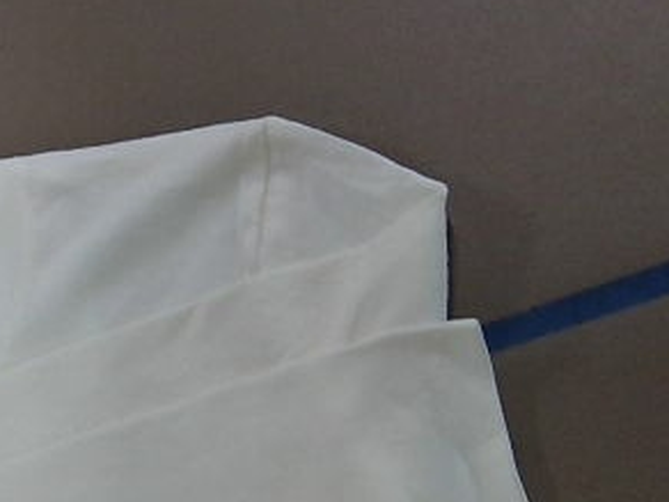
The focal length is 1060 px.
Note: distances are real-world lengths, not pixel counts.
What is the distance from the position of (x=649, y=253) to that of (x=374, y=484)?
115 millimetres

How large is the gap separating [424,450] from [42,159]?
0.193 meters

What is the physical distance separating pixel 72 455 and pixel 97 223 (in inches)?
3.55

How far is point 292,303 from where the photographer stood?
37.8cm

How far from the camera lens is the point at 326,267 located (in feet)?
1.239

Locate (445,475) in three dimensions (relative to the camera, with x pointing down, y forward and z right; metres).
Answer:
(0.074, 0.350, 0.036)

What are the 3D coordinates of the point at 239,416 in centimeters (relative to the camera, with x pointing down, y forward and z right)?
(5.9, 37.2, -3.4)

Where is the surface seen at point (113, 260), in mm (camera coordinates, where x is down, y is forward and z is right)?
(3, 402, -85)

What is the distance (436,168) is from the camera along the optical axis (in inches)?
14.96

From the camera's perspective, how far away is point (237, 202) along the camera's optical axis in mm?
395

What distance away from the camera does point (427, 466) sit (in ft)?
1.155

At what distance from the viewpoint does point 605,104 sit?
1.204 ft

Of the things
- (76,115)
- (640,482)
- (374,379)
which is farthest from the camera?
(76,115)

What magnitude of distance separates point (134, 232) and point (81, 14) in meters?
0.101

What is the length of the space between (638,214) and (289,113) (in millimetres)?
128

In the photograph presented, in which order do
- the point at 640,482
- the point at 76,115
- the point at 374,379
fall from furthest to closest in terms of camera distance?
the point at 76,115
the point at 374,379
the point at 640,482

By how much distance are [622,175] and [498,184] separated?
0.128 feet

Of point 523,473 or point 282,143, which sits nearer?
point 523,473

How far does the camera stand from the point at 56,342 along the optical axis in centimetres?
39.9

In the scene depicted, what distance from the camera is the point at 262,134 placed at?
0.397 m

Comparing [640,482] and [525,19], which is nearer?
[640,482]

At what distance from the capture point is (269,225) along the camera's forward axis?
38.9cm

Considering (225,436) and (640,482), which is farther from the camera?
(225,436)
